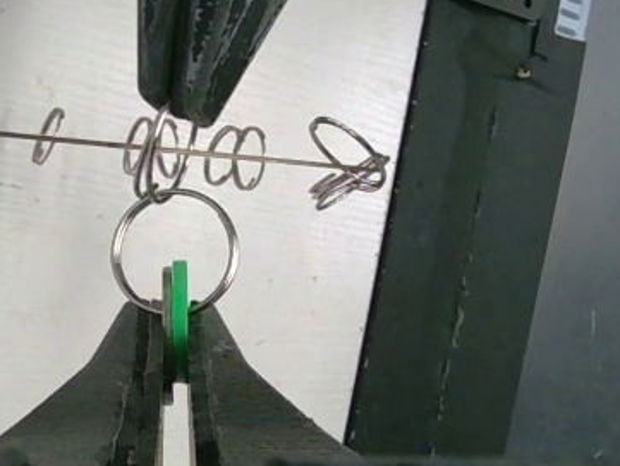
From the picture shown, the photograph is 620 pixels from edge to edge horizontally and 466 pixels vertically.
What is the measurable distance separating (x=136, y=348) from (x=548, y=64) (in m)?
0.455

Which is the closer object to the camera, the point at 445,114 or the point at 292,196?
the point at 292,196

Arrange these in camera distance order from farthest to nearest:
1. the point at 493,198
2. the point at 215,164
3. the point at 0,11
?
the point at 493,198
the point at 215,164
the point at 0,11

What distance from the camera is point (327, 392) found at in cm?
45.2

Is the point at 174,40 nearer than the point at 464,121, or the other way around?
the point at 174,40

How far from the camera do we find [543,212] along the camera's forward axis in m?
0.525

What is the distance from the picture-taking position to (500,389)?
1.727 ft

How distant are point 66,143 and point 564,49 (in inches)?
13.20

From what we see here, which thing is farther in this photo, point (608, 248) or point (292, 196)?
point (608, 248)

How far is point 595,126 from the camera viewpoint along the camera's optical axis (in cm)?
54.1

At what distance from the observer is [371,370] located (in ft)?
1.535

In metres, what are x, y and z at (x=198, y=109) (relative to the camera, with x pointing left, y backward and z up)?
(0.019, -0.125, 0.021)

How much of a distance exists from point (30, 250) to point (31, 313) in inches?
1.26

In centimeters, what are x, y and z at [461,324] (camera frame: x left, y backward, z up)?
(-9.4, -49.9, -5.8)

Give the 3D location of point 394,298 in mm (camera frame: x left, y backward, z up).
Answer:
(-49, -469, -40)

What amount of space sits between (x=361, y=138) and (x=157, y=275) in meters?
0.144

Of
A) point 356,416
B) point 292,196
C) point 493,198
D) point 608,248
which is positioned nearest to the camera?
point 292,196

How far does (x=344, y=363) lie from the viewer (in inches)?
17.92

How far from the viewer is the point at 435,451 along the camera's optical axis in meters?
0.502

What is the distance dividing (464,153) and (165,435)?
0.408 m

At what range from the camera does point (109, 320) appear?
1.228 feet

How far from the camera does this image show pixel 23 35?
33.4 cm
